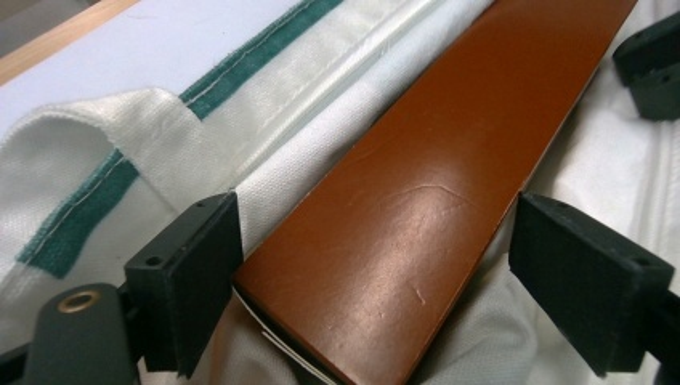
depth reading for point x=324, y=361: 7.7 centimeters
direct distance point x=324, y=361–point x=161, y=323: 3.5 centimeters
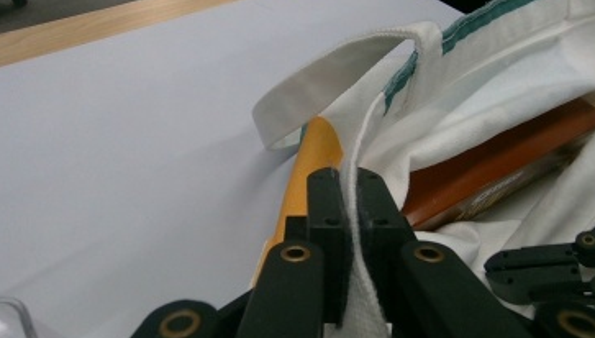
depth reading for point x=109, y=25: 38.4 centimeters
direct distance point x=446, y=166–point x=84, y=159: 23.4 centimeters
